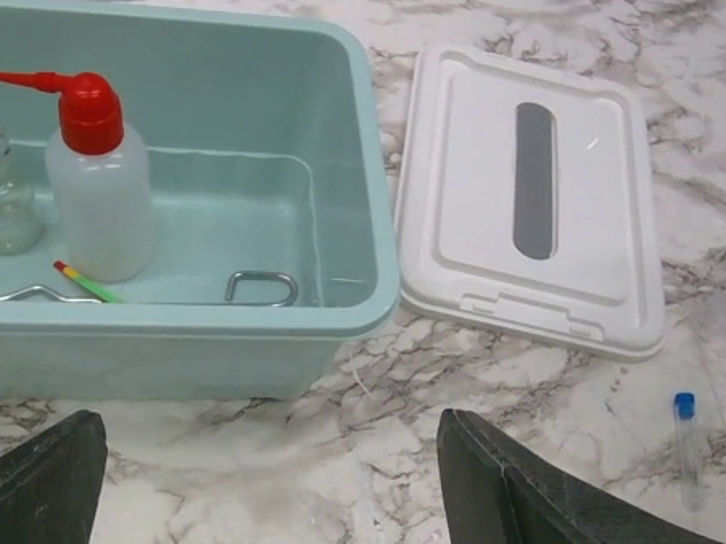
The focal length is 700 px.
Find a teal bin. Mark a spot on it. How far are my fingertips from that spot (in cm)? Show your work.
Where the fingertips would meet: at (274, 426), depth ≈ 14.9 cm
Teal bin: at (354, 137), depth ≈ 39.1 cm
Forward = object depth - fingertip depth = 39.1 - 14.9 = 24.2 cm
Right of the fingertips ≈ 3.3 cm
Down from the fingertips ≈ -13.1 cm
Straight-line distance = √(forward² + right² + down²) = √(24.2² + 3.3² + (-13.1)²) = 27.7 cm
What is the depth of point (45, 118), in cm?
44.8
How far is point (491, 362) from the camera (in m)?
0.496
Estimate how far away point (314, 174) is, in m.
0.482
